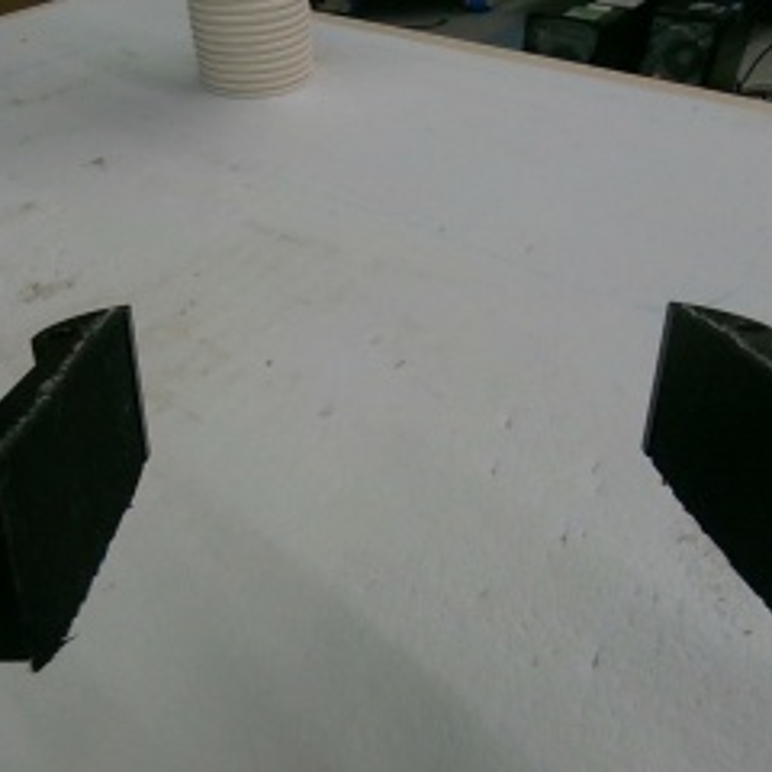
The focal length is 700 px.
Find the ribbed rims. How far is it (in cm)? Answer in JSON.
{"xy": [252, 49], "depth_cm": 39.7}
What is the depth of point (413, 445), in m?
0.207
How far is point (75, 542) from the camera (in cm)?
8.7
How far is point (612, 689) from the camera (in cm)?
15.2
